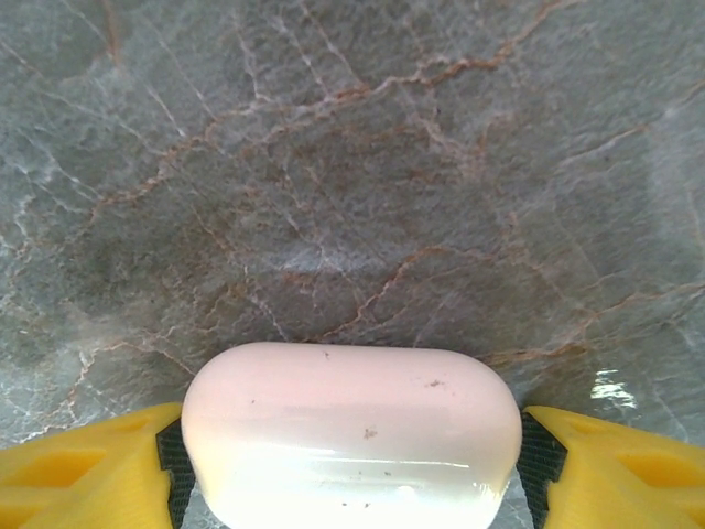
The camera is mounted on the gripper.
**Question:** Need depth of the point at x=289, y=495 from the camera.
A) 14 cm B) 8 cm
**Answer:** B

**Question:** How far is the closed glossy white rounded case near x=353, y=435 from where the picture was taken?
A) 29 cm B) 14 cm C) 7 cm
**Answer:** C

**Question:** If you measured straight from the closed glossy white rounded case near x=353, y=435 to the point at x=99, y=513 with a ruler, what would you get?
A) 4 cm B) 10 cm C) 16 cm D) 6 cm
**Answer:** A

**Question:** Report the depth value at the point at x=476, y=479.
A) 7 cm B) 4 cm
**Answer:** A

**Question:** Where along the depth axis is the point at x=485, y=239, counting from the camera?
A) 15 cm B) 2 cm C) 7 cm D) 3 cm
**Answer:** C

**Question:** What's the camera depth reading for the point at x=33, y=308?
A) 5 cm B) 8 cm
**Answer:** B

